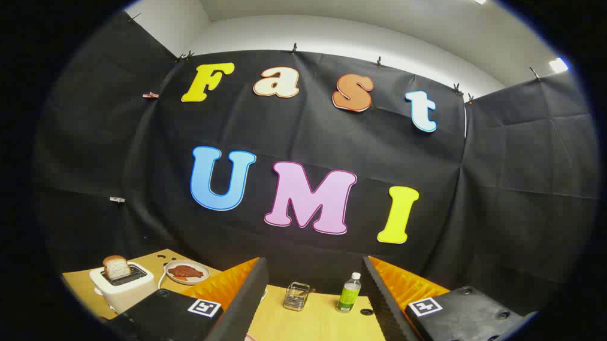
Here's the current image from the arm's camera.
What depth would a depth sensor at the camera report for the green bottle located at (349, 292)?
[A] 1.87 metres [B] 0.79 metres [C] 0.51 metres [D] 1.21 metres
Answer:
C
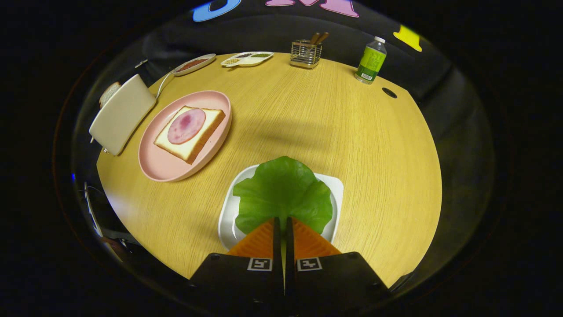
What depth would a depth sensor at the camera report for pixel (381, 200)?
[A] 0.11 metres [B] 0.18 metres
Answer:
B
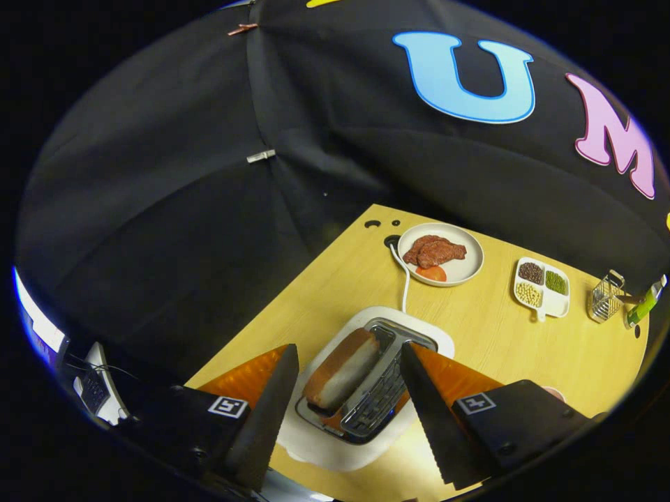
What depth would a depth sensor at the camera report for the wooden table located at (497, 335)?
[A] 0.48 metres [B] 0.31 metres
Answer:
B
